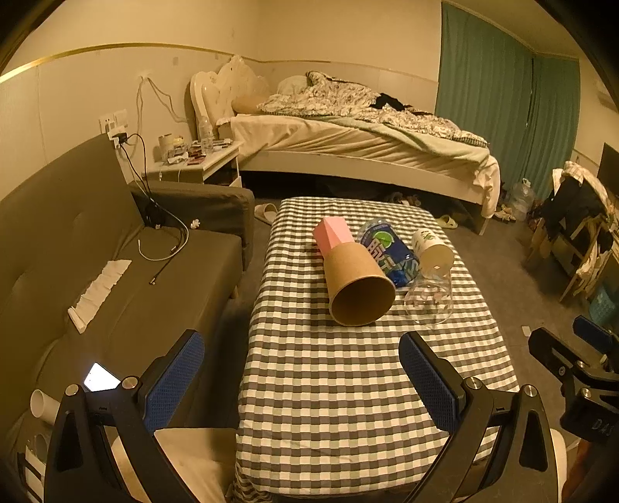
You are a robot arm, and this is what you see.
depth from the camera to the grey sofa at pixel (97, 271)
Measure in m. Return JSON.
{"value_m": 0.619}
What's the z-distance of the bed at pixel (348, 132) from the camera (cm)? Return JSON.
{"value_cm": 122.6}
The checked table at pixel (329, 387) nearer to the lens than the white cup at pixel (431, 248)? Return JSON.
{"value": true}
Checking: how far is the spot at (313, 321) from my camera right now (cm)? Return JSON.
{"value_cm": 31.6}
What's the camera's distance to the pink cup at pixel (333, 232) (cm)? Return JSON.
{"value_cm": 37.5}
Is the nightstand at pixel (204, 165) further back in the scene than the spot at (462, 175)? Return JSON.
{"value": false}
